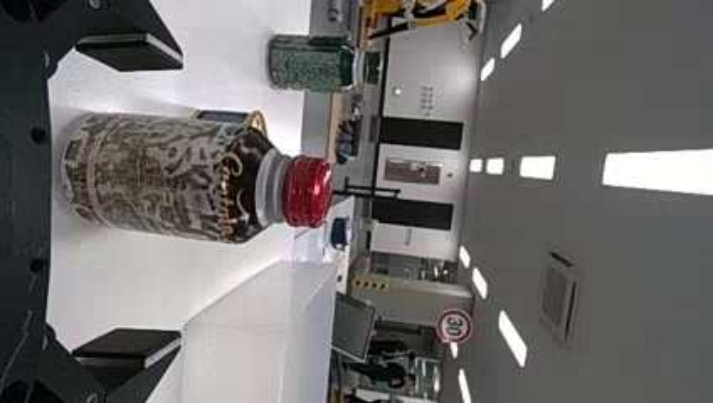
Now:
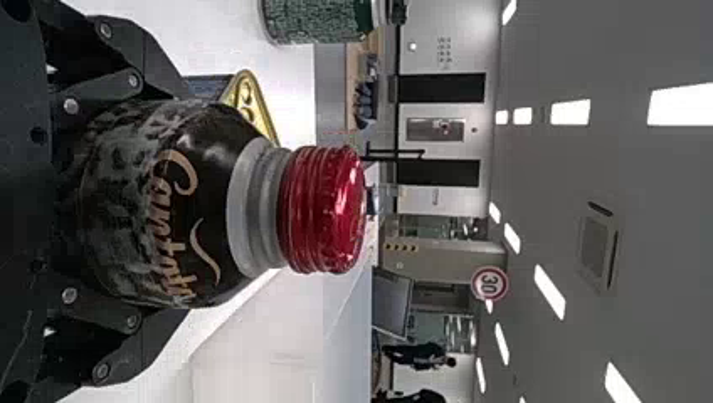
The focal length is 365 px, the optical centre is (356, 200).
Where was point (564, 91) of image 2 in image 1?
[533, 145]
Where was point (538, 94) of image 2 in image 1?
[510, 147]
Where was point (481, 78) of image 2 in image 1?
[459, 127]
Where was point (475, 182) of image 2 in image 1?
[447, 225]
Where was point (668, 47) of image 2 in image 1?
[620, 117]
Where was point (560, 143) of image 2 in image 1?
[527, 194]
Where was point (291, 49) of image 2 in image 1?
[287, 94]
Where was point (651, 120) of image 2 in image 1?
[606, 180]
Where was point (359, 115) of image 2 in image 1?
[339, 150]
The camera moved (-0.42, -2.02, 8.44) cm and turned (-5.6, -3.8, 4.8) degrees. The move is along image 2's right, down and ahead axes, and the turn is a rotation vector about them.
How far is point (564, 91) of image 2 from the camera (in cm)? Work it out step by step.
Match in image 1: (533, 145)
Lens distortion: small
With the camera's turn undone = (533, 145) rotated by (5.6, 3.8, -4.8) degrees = (561, 89)
Parallax in x = 561 - 564 = -3 px, too small to triangulate
Estimated depth ≈ 496.9 cm
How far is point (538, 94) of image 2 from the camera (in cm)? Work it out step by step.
Match in image 1: (510, 147)
Lens distortion: small
With the camera's turn undone = (510, 147) rotated by (5.6, 3.8, -4.8) degrees = (536, 93)
Parallax in x = 536 - 538 = -2 px, too small to triangulate
Estimated depth ≈ 614.0 cm
